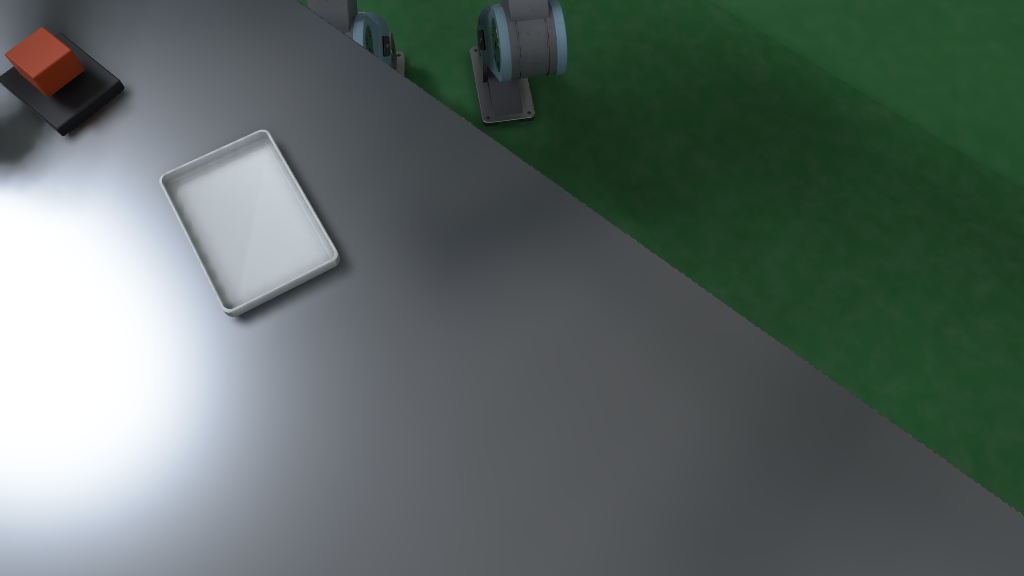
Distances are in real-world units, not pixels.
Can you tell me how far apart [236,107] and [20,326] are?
12.98 inches

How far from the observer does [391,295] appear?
86.2cm

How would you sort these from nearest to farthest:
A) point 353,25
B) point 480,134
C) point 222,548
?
point 222,548, point 480,134, point 353,25

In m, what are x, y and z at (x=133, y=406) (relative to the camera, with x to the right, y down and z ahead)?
(-0.373, 0.117, 0.809)

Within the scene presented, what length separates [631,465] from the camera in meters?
0.794

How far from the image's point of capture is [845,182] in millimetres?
1879

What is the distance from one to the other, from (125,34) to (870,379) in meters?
1.476

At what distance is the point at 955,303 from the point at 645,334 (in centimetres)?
122.1

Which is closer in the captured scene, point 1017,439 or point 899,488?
point 899,488

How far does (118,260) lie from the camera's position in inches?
34.36

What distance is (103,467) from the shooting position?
30.87 inches

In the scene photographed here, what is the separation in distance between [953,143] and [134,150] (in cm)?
179.2

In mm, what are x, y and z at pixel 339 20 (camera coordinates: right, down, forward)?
(-289, -449, 1376)

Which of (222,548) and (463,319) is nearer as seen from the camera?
(222,548)

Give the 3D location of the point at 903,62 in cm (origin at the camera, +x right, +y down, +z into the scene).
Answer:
(96.9, -55.8, 203.3)

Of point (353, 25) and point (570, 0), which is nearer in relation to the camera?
point (353, 25)

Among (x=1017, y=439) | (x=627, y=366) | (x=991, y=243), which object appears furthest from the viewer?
(x=991, y=243)

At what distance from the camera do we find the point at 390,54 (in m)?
1.701

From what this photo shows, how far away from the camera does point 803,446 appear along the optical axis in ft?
2.639

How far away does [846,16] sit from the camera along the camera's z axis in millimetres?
2089

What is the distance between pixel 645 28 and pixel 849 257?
75.3 centimetres

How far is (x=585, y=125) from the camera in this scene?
1.930m

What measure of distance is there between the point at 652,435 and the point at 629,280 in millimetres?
168
